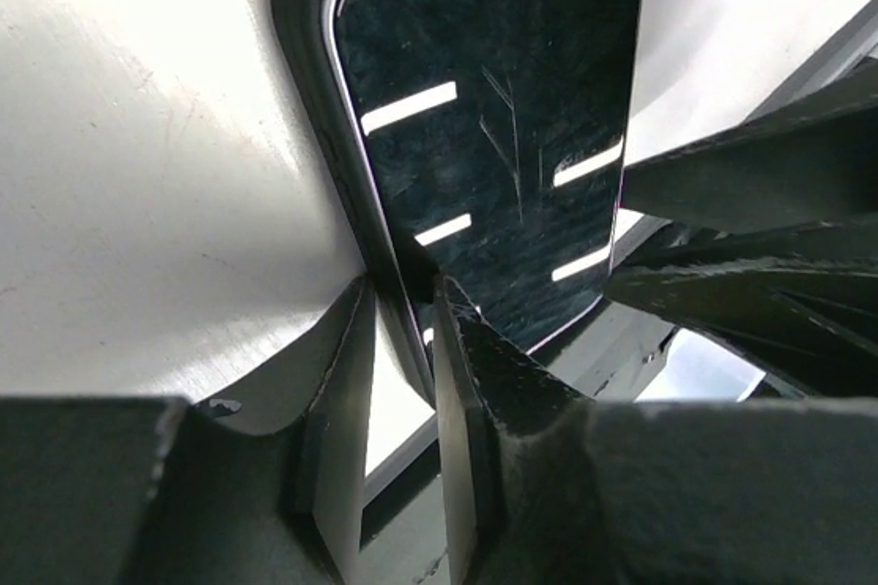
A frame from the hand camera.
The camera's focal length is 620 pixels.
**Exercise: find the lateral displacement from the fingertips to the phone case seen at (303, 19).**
Left: 1.4 cm.

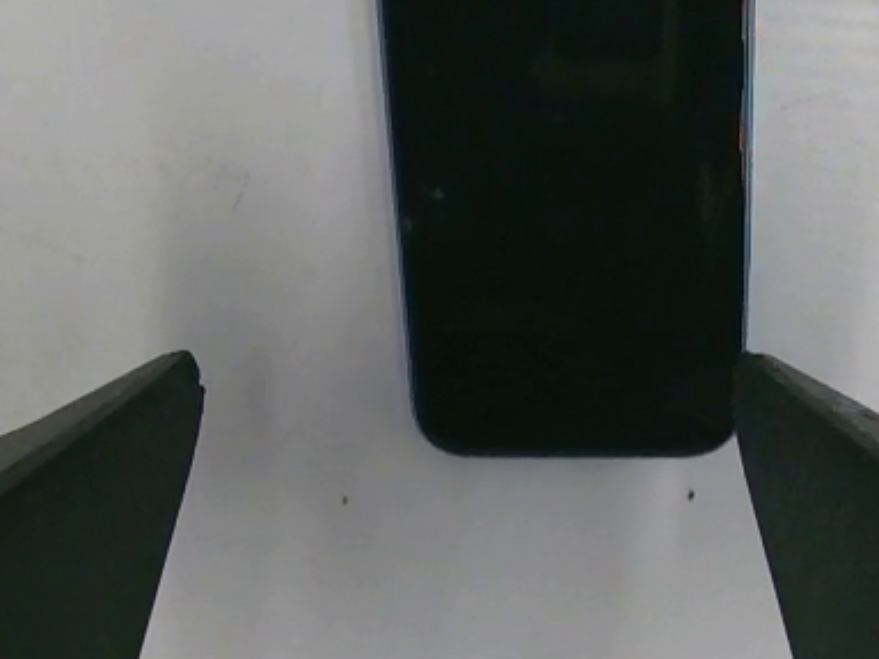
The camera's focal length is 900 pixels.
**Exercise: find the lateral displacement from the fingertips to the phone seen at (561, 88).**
Right: 1.8 cm.

